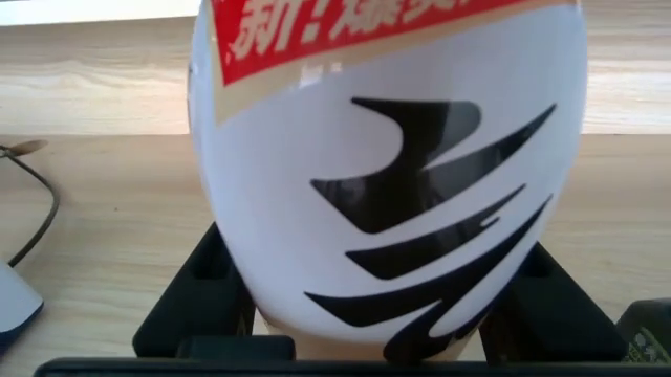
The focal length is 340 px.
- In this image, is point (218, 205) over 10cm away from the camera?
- Nope.
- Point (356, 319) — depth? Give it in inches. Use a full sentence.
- The camera is separated from point (356, 319) by 3in.
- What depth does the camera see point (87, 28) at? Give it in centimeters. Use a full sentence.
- Relative to the camera, point (87, 28) sits at a depth of 40cm.
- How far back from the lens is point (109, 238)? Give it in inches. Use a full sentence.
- In this image, the depth of point (109, 238) is roughly 12in.
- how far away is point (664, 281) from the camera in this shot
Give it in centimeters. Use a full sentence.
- Relative to the camera, point (664, 281) sits at a depth of 23cm.
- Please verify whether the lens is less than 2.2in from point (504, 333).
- Nope.
